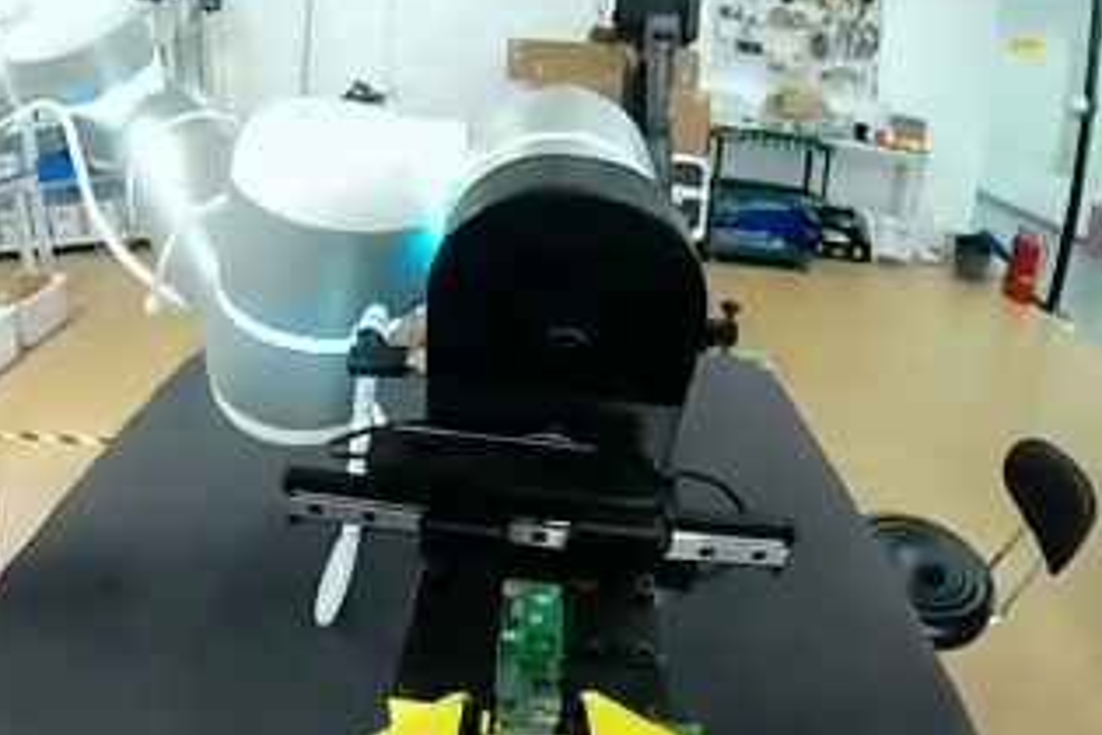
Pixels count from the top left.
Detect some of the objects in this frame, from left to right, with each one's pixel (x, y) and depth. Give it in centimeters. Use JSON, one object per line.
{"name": "white plastic bin", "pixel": [40, 313], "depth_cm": 283.0}
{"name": "cardboard box", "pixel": [603, 68], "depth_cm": 353.7}
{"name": "cardboard box", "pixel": [690, 110], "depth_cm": 340.1}
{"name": "black stool", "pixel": [946, 582], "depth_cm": 109.6}
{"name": "red fire extinguisher", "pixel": [1026, 250], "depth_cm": 370.9}

